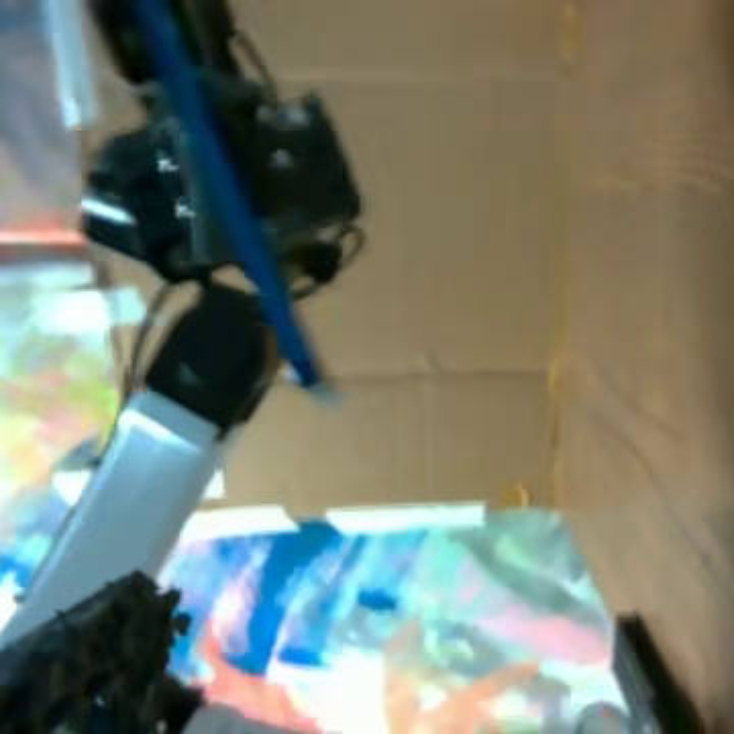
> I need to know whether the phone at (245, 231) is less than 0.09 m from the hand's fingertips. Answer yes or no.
No
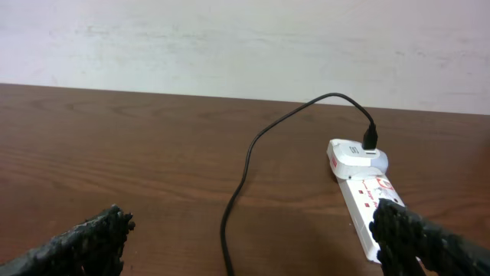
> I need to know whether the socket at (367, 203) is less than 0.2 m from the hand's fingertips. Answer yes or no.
No
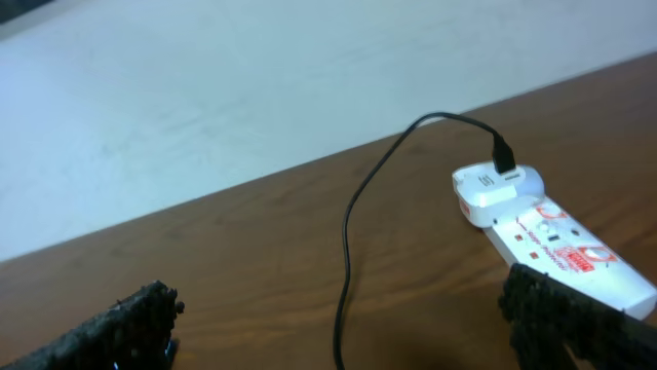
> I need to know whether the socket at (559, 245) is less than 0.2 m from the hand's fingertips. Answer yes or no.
No
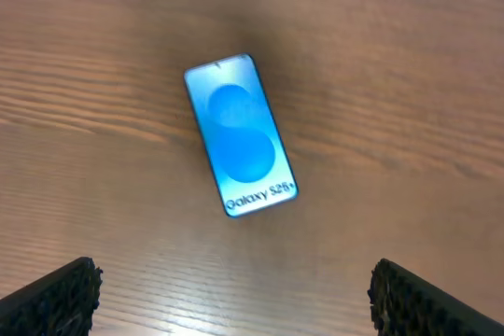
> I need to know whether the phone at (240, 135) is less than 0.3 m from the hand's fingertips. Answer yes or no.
Yes
